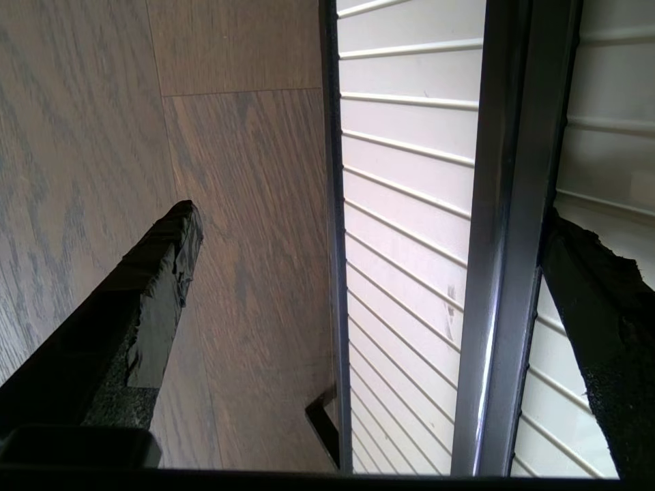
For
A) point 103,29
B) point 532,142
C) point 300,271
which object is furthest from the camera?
point 300,271

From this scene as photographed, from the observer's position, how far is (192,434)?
426 millimetres

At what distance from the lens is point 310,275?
0.42m

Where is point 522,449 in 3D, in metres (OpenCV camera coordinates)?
(0.072, 0.076, 0.160)

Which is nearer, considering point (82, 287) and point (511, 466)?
point (511, 466)

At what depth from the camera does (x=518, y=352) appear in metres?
0.15

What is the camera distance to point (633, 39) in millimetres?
99

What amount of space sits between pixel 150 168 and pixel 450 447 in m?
0.28

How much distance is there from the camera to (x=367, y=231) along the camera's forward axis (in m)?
0.25

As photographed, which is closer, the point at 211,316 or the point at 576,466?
the point at 576,466

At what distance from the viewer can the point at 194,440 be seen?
429 mm

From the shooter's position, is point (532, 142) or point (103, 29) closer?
point (532, 142)

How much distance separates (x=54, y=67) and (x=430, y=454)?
334mm

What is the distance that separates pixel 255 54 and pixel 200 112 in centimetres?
6.1

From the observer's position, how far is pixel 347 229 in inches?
11.12

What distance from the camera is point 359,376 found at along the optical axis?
310 mm

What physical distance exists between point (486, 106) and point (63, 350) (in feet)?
0.40

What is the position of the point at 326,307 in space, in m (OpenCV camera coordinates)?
(-0.001, 0.062, 0.443)

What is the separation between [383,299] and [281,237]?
0.17 meters

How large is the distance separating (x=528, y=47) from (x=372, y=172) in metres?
0.12

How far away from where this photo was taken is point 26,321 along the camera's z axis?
13.11 inches

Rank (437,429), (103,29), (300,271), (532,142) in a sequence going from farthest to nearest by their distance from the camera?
(300,271) → (103,29) → (437,429) → (532,142)

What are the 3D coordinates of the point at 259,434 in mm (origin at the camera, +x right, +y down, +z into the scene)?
(-72, 199, 459)
